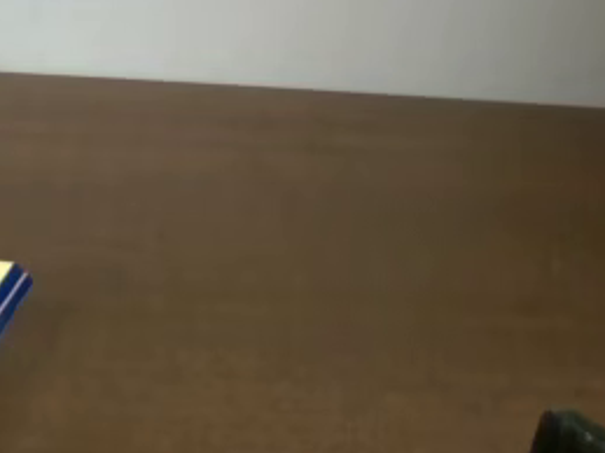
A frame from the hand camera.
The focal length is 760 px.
- Please estimate how far pixel <508, 337> lies from pixel <290, 164>. I need it in cm. Roughly is fine.
- 19 cm
- Which one is more distant from the lens: pixel <508, 337> or pixel <358, 143>?
- pixel <358, 143>
- Report the depth value at pixel <290, 356>. I need it in cm. Roughly is fine.
- 37 cm
- Is the distance from the camera to pixel <302, 442> greater than the distance to pixel <456, 166>? (yes/no)
- no
